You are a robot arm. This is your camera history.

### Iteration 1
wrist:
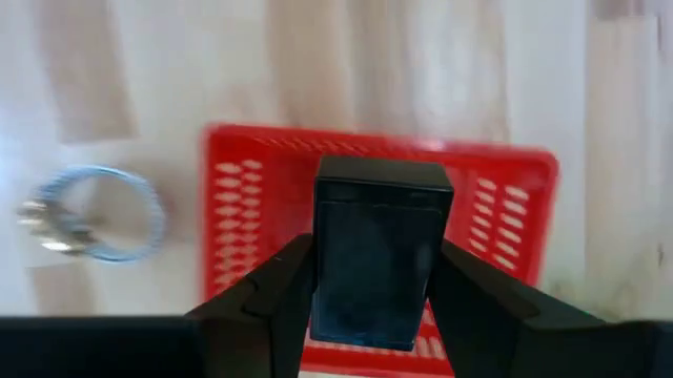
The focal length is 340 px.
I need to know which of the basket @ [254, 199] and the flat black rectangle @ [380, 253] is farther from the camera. The basket

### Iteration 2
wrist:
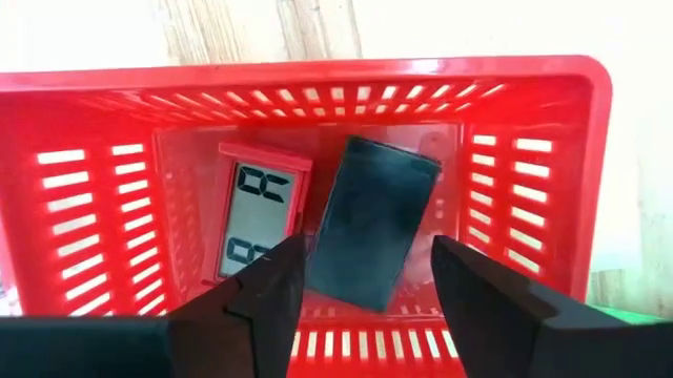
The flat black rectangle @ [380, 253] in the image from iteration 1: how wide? Roughly 32mm
